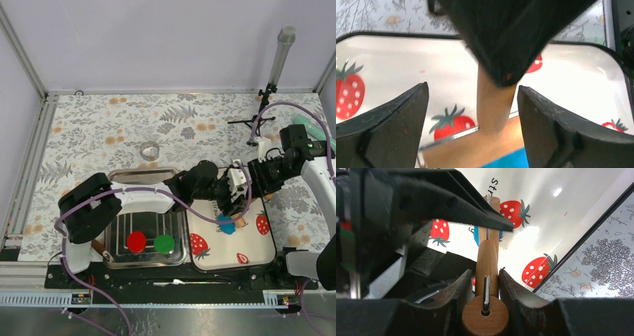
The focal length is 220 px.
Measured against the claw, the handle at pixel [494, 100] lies right.
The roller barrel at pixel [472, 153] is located five centimetres from the end effector's fingertips.
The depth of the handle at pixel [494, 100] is twelve centimetres.
